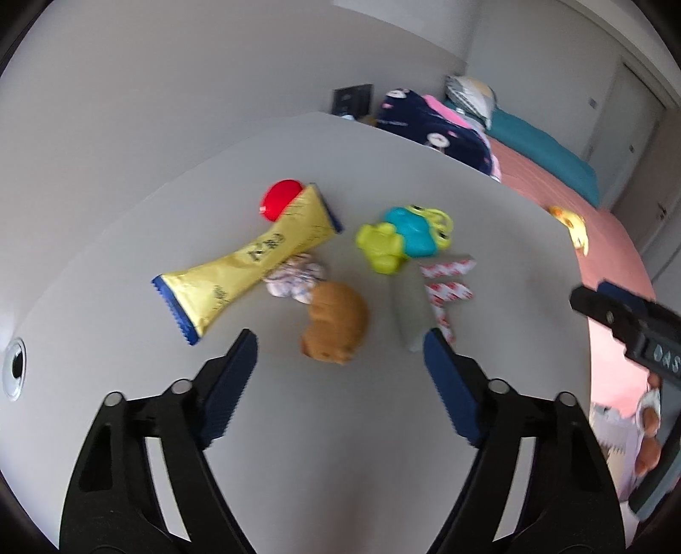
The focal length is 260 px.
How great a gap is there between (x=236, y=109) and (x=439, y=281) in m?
0.313

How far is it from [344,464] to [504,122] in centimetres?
202.0

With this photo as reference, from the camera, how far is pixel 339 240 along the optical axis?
21.4cm

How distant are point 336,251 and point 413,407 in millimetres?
128

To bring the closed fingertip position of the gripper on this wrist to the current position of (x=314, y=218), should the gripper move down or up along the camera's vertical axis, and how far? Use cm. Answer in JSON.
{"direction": "up", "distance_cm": 7.4}

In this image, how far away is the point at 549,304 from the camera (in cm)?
20.3

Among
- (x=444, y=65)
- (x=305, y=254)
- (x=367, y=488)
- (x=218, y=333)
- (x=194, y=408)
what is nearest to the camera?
(x=194, y=408)

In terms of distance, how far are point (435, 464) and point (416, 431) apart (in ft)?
0.083

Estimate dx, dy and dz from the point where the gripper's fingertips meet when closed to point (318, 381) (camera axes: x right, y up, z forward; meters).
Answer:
(-0.014, -0.028, 0.010)

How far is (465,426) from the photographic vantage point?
0.064m

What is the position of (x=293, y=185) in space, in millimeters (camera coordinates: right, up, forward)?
(-42, 75, 216)

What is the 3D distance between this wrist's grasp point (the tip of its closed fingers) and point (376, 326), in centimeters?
4.5

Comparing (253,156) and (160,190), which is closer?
(160,190)

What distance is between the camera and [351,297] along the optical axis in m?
0.147

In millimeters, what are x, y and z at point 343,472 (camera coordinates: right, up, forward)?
(1, -106, 109)

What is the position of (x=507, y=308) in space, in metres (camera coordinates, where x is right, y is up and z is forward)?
(0.143, -0.031, 0.192)

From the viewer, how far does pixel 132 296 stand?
15.2 cm

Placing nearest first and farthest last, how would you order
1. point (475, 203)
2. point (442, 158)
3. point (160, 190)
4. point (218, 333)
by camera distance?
point (218, 333) → point (160, 190) → point (475, 203) → point (442, 158)

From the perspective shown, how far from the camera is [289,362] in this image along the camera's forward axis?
0.478 ft

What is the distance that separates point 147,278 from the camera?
0.164m

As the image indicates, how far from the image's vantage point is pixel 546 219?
31.0 centimetres

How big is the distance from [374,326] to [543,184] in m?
1.596

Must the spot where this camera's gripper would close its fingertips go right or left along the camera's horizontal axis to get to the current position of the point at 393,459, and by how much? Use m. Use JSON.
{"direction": "right", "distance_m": 0.028}

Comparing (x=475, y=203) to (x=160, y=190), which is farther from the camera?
(x=475, y=203)

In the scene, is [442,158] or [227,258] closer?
[227,258]

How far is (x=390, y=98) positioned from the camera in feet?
1.707

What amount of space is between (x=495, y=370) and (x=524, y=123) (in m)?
2.079
